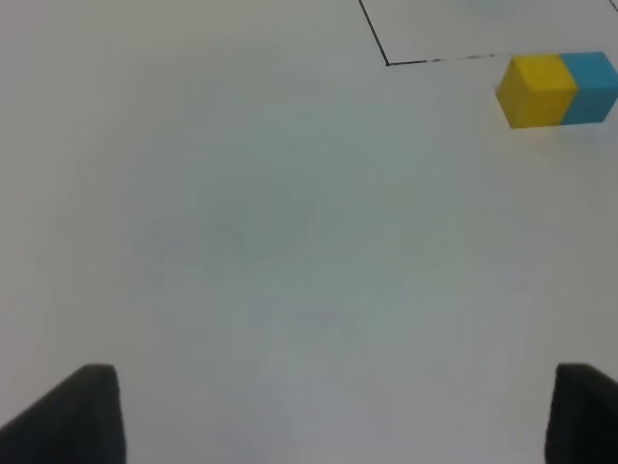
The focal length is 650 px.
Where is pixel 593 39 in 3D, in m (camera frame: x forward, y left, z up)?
(0.572, -0.251, 0.170)

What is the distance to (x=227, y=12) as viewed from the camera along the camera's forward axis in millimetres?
558

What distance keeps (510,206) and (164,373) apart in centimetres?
25.6

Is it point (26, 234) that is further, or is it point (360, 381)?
point (26, 234)

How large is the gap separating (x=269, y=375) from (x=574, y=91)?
0.307 meters

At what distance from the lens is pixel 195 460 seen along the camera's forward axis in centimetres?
34.3

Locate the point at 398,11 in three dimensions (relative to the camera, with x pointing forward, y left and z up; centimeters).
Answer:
(57.6, -7.9, 19.6)

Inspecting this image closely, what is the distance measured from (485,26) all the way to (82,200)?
372mm

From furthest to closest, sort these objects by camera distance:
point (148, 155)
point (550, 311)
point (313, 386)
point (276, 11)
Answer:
1. point (276, 11)
2. point (148, 155)
3. point (550, 311)
4. point (313, 386)

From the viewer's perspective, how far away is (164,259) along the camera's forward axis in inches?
16.22

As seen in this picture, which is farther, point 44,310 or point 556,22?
point 556,22

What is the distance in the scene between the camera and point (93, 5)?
0.553 m

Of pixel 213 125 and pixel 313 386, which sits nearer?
pixel 313 386

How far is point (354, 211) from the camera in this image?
0.442 meters

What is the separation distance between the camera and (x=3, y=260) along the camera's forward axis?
0.405m

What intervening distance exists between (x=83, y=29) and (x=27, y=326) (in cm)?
26.9

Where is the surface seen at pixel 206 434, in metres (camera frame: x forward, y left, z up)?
(0.351, 0.054, -0.108)

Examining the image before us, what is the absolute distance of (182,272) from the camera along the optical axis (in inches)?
16.05

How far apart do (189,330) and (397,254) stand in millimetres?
140

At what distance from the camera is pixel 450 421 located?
362mm

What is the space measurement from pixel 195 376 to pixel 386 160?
0.206 metres

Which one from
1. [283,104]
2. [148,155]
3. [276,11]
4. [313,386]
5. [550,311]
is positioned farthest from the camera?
[276,11]

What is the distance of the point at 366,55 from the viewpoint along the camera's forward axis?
1.766ft
